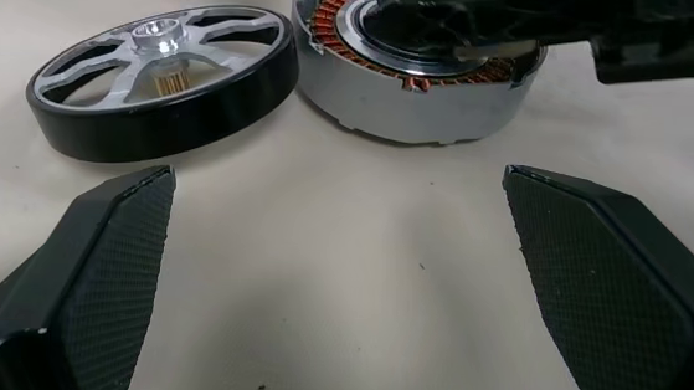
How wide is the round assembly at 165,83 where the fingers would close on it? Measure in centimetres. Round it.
7 cm
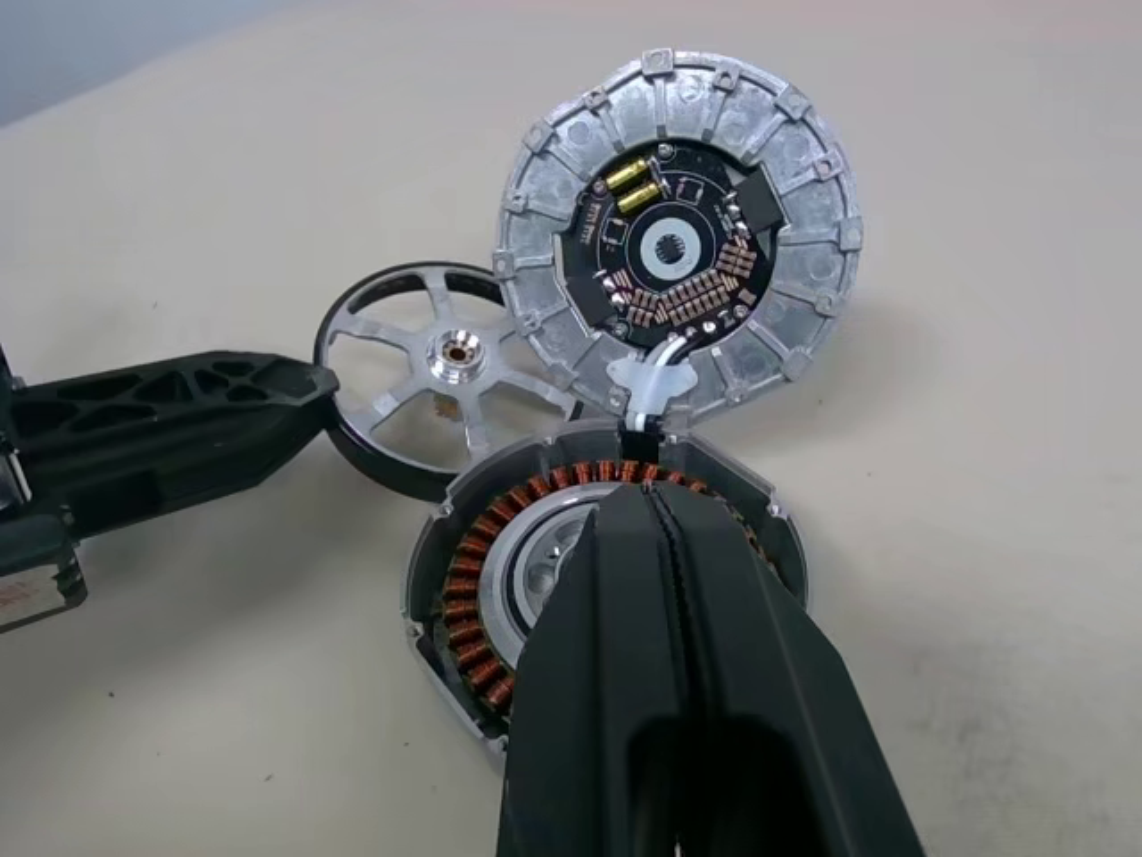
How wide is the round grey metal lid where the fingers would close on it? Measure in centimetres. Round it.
9 cm
